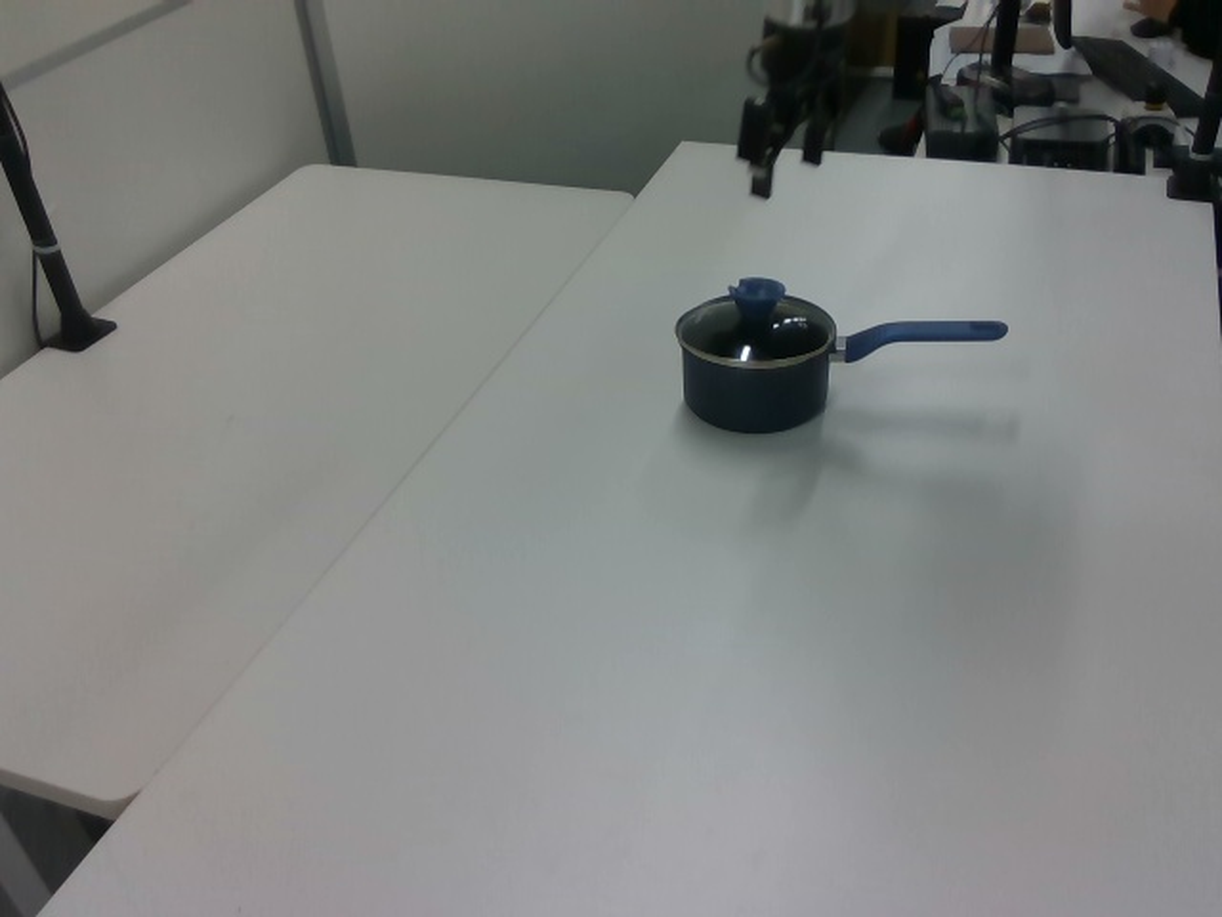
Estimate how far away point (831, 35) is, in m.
1.047
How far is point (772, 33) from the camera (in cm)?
105.6
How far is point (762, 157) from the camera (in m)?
1.095
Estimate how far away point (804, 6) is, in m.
1.018
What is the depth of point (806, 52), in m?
1.051
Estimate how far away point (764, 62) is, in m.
1.081
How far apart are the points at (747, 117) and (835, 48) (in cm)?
9.8
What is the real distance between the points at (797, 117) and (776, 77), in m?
0.046
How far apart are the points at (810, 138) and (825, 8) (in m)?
0.178
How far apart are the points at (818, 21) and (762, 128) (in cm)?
10.3
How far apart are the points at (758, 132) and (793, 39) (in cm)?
8.6
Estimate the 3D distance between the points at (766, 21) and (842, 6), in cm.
7.3
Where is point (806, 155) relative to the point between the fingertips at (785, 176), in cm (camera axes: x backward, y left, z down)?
-2.3, -2.5, -2.7
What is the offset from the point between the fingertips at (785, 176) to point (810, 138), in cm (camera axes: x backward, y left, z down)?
-0.9, -2.7, -4.1
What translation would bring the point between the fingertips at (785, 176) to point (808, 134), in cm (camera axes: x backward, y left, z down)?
-0.8, -2.4, -4.5
